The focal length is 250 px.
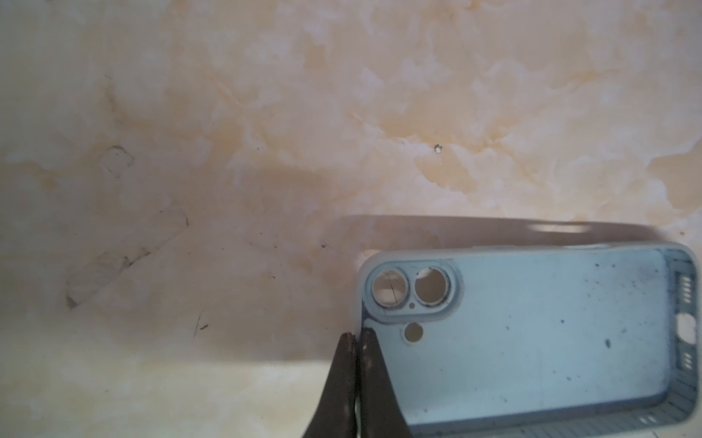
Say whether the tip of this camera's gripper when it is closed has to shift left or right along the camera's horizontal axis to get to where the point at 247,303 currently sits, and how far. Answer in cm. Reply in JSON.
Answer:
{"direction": "left", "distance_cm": 5.0}

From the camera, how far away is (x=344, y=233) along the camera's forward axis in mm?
112

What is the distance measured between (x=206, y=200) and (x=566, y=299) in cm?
16.9

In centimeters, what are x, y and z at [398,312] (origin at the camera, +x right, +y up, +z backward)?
(2.0, -4.5, -11.2)

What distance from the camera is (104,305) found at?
11.4cm

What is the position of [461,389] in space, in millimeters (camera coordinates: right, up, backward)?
(50, -79, -114)

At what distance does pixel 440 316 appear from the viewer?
4.43 inches

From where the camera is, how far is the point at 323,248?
0.369 feet

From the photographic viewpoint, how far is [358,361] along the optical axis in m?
0.086

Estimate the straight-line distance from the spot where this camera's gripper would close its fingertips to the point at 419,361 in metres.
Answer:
0.039

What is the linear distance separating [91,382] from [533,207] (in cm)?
22.1

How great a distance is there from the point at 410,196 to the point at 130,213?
4.99 inches

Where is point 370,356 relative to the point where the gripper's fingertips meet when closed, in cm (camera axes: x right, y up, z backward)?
(0.5, 0.7, 1.7)

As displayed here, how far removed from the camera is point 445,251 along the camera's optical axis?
0.112 metres

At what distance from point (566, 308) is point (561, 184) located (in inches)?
2.11

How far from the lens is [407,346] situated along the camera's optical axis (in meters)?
0.113

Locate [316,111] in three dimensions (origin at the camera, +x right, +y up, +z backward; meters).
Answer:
(-0.017, 0.040, -0.108)

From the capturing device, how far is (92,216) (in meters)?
0.110

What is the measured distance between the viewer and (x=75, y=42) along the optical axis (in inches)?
4.10

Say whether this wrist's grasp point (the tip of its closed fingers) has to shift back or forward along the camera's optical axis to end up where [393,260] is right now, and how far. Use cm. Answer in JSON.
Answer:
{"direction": "forward", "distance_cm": 1.7}

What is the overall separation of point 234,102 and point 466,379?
0.518 ft
